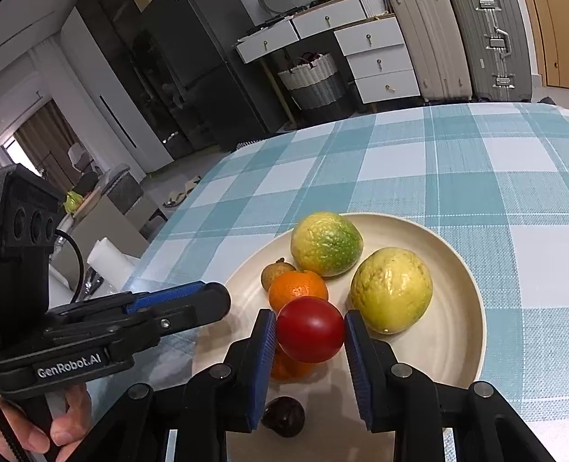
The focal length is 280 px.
[request] distance from camera to the surface at (191,342)? Report lengths in cm. Just the number.
[reply] 24
[request] Give the range difference of the surface at (439,110) relative to the surface at (512,379). Report lengths in cm. Just the number.
[reply] 24
[request] what is distance of the surface at (199,308) to the camera
Report lengths in cm. Just the number.
[reply] 15
[request] Estimate depth: the surface at (359,123). Report lengths in cm. Just the number.
[reply] 41
